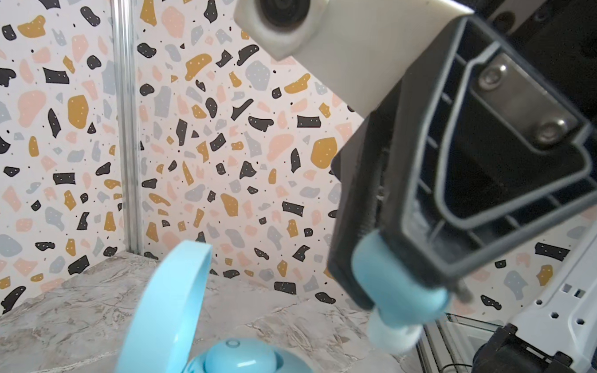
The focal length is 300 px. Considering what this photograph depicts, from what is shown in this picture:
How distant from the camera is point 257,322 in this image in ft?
1.769

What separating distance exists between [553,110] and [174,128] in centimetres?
74.5

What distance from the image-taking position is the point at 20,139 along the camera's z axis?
47.2 cm

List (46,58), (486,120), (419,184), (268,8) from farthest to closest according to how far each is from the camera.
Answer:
(46,58) → (268,8) → (486,120) → (419,184)

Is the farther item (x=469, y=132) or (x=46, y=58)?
(x=46, y=58)

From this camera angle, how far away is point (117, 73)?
26.94 inches

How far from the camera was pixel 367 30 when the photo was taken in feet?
0.449

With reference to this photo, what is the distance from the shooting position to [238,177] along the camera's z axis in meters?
0.725

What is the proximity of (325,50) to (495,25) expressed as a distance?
59 millimetres

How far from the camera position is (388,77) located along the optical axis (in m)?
0.147

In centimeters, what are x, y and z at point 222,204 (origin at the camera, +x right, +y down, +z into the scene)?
(-19.7, 4.6, 74.1)

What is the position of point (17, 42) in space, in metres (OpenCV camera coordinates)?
(-0.471, -0.227, 0.464)

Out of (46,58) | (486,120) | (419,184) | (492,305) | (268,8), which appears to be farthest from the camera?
(492,305)

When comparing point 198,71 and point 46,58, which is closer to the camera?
point 46,58

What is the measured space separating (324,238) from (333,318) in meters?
0.180

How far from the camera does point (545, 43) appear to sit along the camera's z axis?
11.5 centimetres

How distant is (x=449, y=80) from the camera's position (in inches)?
3.94

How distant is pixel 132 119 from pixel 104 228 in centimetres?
26.6

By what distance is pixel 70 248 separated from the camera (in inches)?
22.93

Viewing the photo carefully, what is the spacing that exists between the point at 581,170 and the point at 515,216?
0.99 inches

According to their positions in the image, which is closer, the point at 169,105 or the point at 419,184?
the point at 419,184

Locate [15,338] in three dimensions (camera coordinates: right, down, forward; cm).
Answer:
(-45.1, 22.3, 38.0)

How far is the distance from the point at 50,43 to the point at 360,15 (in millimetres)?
645
